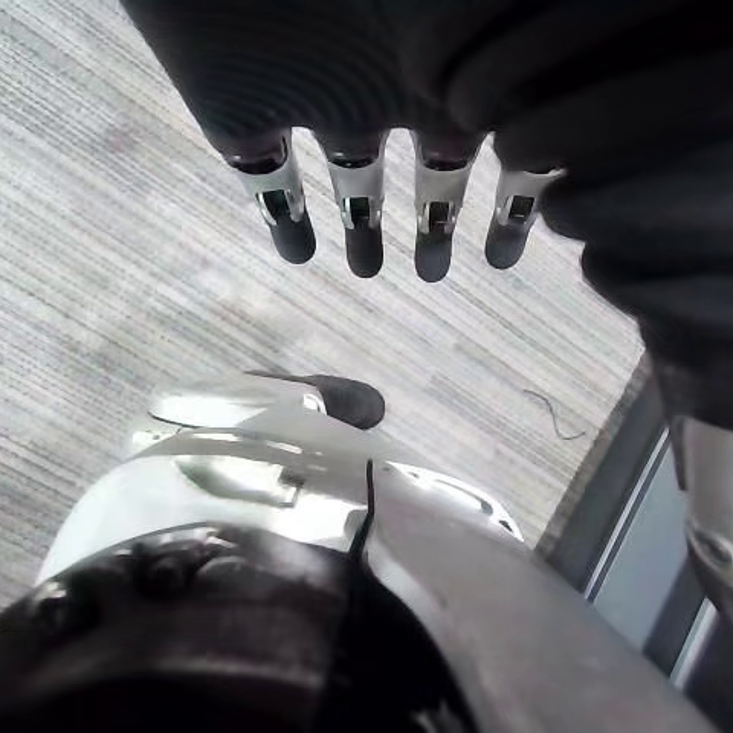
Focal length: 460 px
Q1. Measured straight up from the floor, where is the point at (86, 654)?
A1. 19.5 inches

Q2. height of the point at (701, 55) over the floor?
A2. 21.5 inches

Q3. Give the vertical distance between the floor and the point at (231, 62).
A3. 19.8 inches

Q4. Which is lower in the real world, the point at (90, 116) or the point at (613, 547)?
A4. the point at (90, 116)

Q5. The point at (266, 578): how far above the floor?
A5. 19.0 inches

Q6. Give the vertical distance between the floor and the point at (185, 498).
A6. 17.1 inches

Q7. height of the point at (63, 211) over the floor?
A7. 0.0 inches

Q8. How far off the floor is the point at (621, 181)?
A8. 21.0 inches

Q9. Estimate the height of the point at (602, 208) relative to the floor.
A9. 20.8 inches

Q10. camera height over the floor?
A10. 23.0 inches

